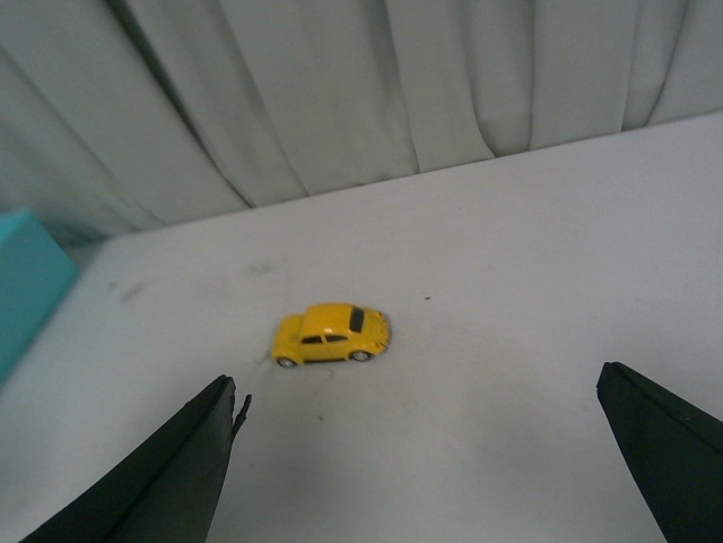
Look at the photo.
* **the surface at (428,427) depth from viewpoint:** 0.327 meters
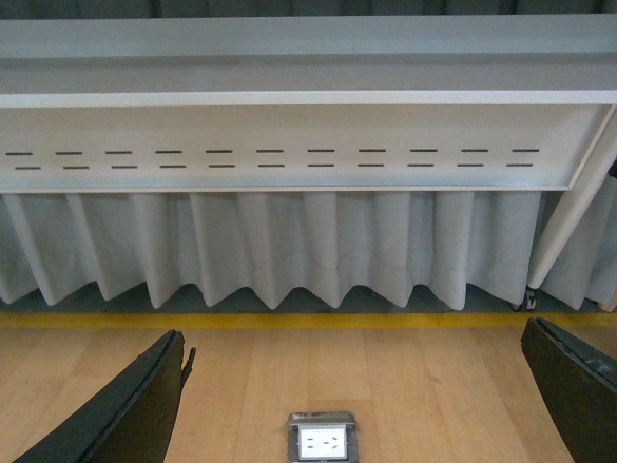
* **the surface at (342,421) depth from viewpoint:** 0.706 meters
